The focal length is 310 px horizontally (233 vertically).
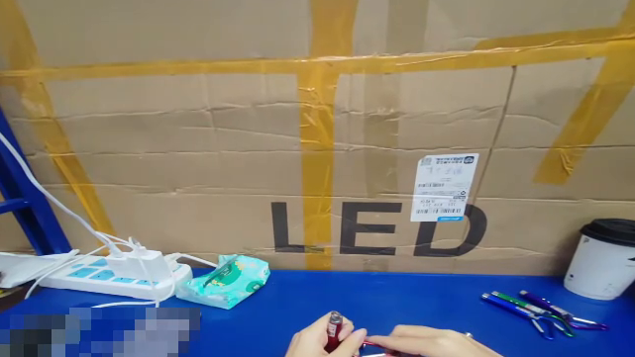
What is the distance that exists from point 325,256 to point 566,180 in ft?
1.20

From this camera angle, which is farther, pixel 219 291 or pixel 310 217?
pixel 310 217

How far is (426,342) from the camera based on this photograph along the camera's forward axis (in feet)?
0.75

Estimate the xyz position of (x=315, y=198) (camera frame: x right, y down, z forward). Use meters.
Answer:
(-0.004, 0.042, 0.487)

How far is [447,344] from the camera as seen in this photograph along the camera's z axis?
0.731 ft

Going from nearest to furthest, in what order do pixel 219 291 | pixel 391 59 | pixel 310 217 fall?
pixel 219 291 → pixel 391 59 → pixel 310 217

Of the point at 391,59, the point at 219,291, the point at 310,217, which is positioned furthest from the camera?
the point at 310,217

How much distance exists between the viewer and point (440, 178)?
1.526ft

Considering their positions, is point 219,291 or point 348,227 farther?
point 348,227

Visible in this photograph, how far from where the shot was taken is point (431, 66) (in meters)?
0.43

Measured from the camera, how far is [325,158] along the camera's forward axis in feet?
1.53

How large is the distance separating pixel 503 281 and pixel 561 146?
26.0cm

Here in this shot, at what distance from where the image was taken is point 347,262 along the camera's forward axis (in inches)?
20.20

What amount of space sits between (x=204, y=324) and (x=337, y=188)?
31.7cm

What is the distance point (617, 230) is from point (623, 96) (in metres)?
0.21

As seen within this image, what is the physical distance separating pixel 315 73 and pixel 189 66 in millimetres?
157

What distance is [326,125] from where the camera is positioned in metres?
0.45

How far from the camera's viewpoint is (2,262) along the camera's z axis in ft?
1.51

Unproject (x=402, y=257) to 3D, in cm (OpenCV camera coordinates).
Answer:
(14.3, 17.6, 50.9)

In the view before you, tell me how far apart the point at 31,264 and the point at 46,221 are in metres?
0.10

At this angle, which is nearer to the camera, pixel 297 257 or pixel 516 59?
pixel 516 59

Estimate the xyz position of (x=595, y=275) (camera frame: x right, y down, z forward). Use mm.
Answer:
(388, 179, 428)

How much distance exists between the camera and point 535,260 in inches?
19.36
